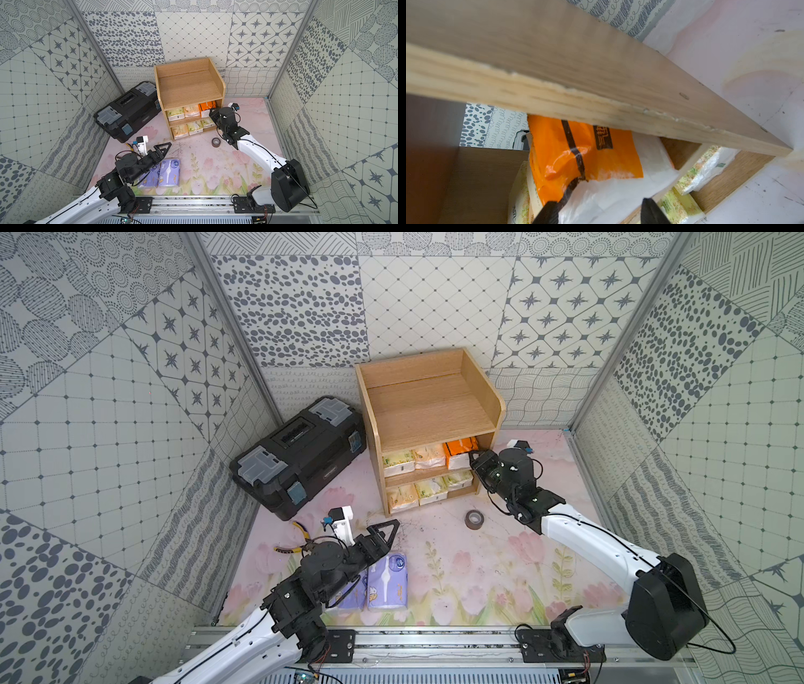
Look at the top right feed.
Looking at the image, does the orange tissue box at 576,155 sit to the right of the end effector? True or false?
False
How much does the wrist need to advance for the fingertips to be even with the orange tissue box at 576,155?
2.2 centimeters
